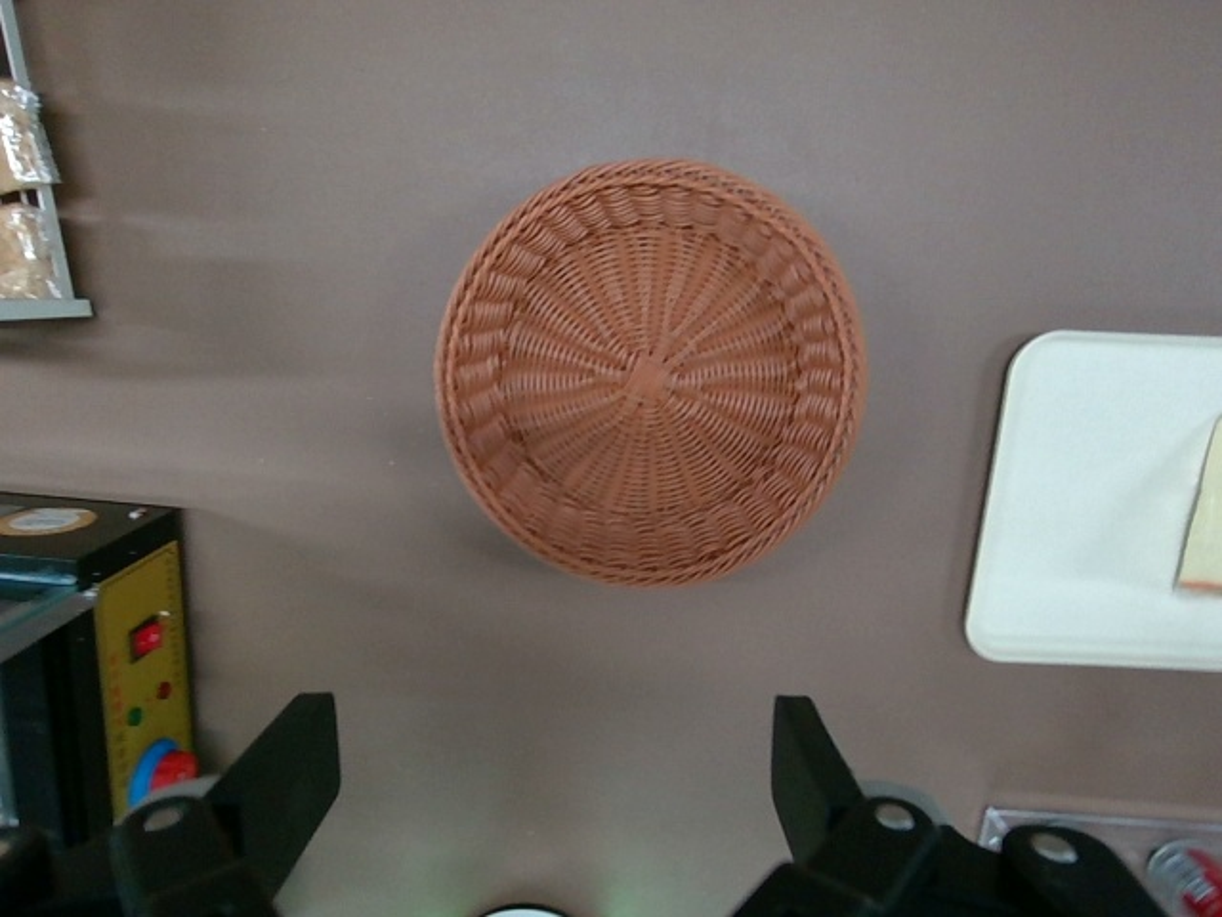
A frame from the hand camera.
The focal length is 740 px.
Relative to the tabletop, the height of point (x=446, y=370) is 55 millimeters.
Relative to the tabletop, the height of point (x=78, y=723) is 133 millimeters.
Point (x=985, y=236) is 0 millimeters above the tabletop.
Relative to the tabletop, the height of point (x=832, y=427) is 52 millimeters.
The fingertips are 415 millimeters off the tabletop.
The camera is 560 millimeters above the tabletop.
